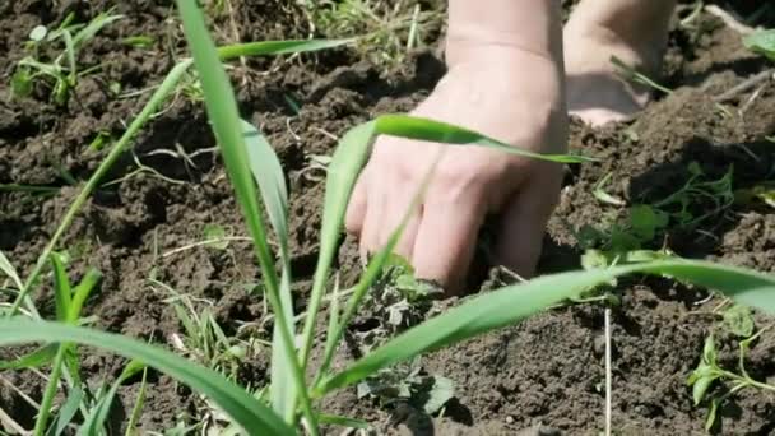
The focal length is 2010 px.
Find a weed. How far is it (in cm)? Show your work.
Pixel: (659, 216)
Edge pixels: (580, 246), (764, 193)
Apparent size = √((764 − 580)² + (246 − 193)²) = 191 px
Physical size ≈ 10.3 cm
Depth = focal length × physical size ÷ apparent size = 2010 × 10.3 ÷ 191 = 108.4 cm
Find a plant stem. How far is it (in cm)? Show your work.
Pixel: (130, 134)
Edge pixels: (8, 312), (352, 40)
Apparent size = √((352 − 8)² + (312 − 40)²) = 439 px
Physical size ≈ 18.6 cm
Depth = focal length × physical size ÷ apparent size = 2010 × 18.6 ÷ 439 = 85.2 cm
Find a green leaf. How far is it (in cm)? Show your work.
Pixel: (279, 225)
Edge pixels: (249, 123), (289, 418)
Apparent size = √((289 − 249)² + (418 − 123)²) = 298 px
Physical size ≈ 12.3 cm
Depth = focal length × physical size ÷ apparent size = 2010 × 12.3 ÷ 298 = 83.0 cm
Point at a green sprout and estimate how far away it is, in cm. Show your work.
Pixel: (722, 375)
Edge pixels: (705, 428), (747, 307)
Apparent size = √((747 − 705)² + (428 − 307)²) = 128 px
Physical size ≈ 6.1 cm
Depth = focal length × physical size ÷ apparent size = 2010 × 6.1 ÷ 128 = 95.8 cm
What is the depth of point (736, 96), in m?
1.197
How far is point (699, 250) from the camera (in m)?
1.070
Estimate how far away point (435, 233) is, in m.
0.980
